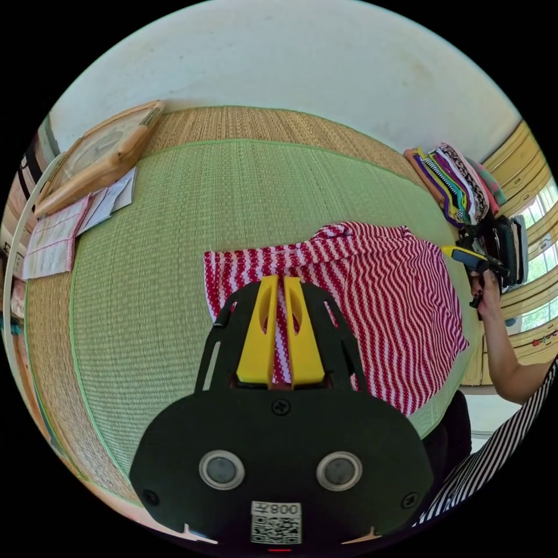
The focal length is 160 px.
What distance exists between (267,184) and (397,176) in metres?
0.564

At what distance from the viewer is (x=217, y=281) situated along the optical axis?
20.4cm

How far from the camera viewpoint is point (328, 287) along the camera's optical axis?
23.7 cm

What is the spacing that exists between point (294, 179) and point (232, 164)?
0.133 metres

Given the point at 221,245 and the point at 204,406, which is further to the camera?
the point at 221,245

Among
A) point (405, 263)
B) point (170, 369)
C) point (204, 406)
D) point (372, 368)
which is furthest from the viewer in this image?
point (405, 263)

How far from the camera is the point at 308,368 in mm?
65

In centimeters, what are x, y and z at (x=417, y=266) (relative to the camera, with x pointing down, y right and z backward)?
(-4.0, 31.5, -30.8)

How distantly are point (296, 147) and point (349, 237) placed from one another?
292mm

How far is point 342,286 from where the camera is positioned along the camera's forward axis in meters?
0.242

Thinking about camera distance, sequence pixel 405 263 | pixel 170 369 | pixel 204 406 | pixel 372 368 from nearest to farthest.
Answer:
pixel 204 406 < pixel 170 369 < pixel 372 368 < pixel 405 263

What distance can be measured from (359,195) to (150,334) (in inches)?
19.28

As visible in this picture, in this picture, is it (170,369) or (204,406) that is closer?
(204,406)

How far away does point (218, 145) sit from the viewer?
0.918 ft

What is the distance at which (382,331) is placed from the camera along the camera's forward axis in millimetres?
237

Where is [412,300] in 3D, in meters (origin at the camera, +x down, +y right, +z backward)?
(0.034, 0.269, -0.275)

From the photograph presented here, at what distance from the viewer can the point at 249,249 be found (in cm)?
23.0

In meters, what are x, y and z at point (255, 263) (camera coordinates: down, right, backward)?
(-0.028, -0.037, -0.219)

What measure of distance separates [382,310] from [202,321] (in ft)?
0.922

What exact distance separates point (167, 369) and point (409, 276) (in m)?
0.459

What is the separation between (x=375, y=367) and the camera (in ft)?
0.715

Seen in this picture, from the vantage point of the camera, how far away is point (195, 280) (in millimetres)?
205
